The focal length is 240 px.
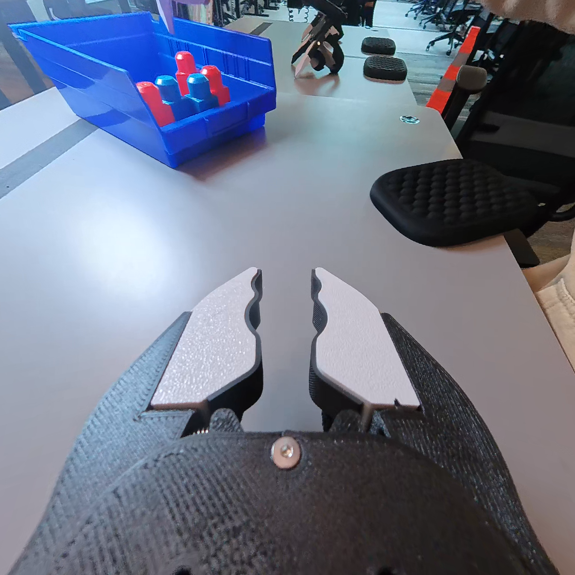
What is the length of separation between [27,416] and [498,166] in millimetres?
1226

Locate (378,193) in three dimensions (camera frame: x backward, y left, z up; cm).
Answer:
(-28.4, -10.7, 11.1)

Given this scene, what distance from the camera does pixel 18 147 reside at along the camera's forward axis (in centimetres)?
33.9

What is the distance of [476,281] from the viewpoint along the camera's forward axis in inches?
9.00

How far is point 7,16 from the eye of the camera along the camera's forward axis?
4.064 ft

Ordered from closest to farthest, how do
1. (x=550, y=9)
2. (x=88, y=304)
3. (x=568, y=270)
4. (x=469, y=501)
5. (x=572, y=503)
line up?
(x=469, y=501) → (x=572, y=503) → (x=88, y=304) → (x=568, y=270) → (x=550, y=9)

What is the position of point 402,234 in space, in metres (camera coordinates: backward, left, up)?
(-0.263, -0.126, 0.058)

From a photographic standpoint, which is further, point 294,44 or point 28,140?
point 294,44

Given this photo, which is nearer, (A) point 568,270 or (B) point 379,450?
(B) point 379,450

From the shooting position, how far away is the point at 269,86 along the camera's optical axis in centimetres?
36.6

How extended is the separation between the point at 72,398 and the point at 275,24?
1709 mm

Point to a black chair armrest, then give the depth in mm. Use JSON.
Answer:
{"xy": [451, 199], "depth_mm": 269}

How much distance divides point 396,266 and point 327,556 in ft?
0.759

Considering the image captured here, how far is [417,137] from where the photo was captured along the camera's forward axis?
0.405m

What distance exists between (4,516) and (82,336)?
10.1 cm

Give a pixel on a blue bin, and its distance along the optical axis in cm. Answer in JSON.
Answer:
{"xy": [102, 78], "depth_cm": 26.3}

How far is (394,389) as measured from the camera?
0.067 m

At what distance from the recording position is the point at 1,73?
2493 millimetres

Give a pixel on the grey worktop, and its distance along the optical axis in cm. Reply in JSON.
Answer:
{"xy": [155, 233], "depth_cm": 25.0}

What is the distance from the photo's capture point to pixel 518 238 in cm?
39.3
